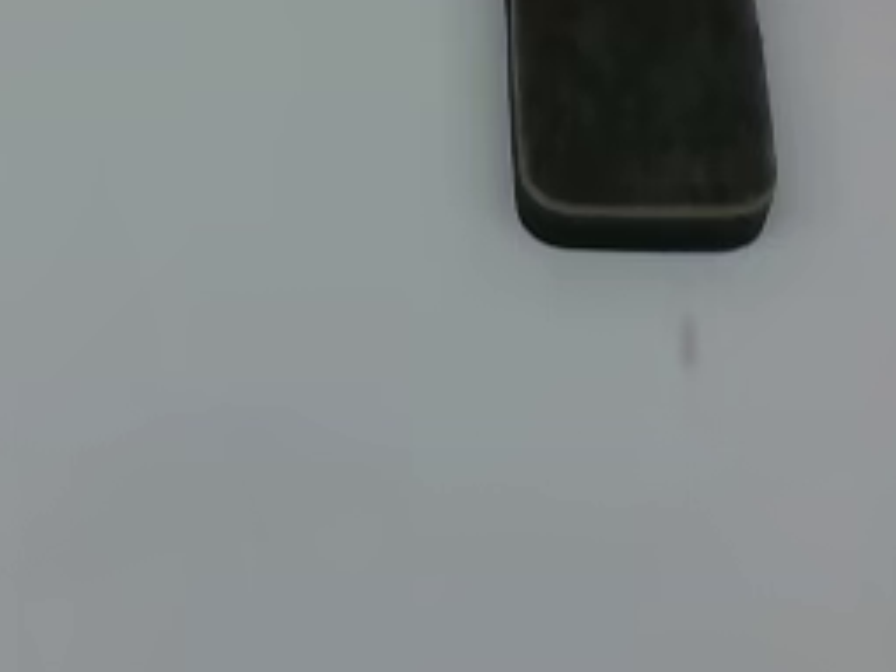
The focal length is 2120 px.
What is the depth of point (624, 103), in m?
0.426
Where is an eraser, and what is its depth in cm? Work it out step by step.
Position in the image: (638, 15)
Opposite edges: (508, 30), (756, 17)
Size in the image = √((756 - 508)² + (30 - 17)²) = 248 px
Actual size ≈ 5.1 cm
Distance = focal length · actual size / size in the image = 2120 · 5.1 / 248 = 43.6 cm
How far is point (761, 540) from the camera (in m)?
0.390
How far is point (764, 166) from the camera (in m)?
0.416
